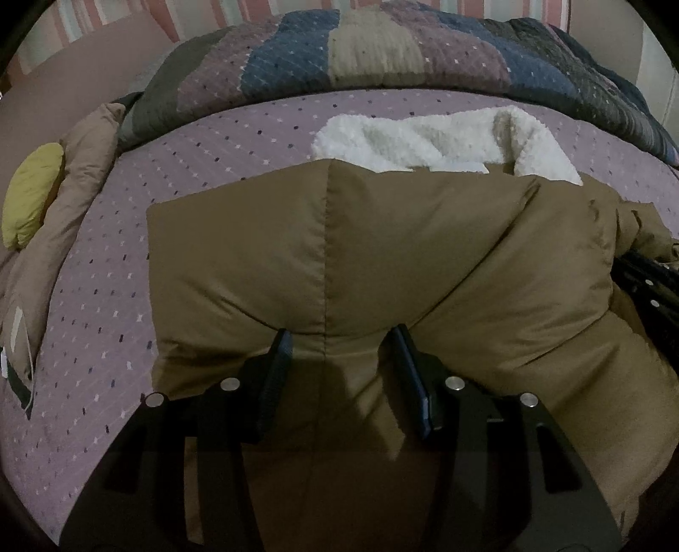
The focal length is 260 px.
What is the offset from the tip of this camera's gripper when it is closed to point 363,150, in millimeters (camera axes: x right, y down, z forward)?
(21, -140, 66)

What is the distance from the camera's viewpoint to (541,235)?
0.353 ft

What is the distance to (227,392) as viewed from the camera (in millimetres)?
73

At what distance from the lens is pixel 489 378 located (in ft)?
0.323

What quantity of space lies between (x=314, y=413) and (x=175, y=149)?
46.3cm

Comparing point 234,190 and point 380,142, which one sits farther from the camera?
point 380,142

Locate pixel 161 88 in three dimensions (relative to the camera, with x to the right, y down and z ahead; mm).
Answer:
(-398, -430, 373)

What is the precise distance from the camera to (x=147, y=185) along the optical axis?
317 millimetres

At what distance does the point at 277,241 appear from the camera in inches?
4.92

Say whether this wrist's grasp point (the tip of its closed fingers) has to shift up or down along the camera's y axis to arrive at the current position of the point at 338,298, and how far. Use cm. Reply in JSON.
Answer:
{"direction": "up", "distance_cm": 2.6}

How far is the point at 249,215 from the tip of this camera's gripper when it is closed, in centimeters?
8.3

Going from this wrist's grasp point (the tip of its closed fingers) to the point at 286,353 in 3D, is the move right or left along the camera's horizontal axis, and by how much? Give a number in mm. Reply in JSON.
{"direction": "left", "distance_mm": 22}

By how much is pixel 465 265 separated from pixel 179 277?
0.151 meters

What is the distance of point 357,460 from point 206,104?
55.7 centimetres

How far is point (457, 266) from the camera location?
11.7cm

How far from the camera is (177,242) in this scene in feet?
0.437

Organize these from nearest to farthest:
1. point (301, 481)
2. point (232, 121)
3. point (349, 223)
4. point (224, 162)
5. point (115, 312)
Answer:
point (301, 481) < point (349, 223) < point (115, 312) < point (224, 162) < point (232, 121)

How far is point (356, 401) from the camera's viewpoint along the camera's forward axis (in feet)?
0.365

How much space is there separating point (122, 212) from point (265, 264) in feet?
1.187

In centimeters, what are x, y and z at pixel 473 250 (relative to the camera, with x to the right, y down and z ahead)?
(6.6, -1.4, 11.6)

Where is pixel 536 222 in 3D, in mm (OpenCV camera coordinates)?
(108, -31, 110)

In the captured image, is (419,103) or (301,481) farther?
(419,103)

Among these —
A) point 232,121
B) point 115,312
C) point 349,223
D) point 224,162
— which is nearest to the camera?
point 349,223

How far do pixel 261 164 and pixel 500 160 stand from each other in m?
0.263

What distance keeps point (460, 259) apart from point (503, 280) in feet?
0.081

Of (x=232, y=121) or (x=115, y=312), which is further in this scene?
(x=232, y=121)

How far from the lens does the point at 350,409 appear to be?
0.358ft
